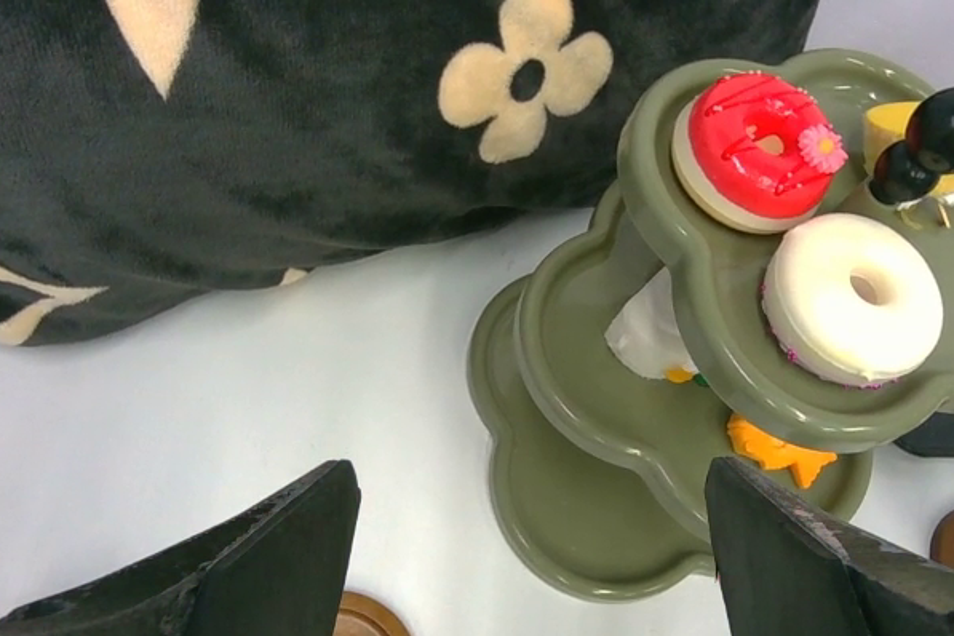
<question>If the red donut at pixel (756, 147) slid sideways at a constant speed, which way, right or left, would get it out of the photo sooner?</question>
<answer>right</answer>
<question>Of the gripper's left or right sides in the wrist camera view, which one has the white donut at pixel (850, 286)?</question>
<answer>right</answer>
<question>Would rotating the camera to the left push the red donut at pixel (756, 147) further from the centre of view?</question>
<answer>yes</answer>
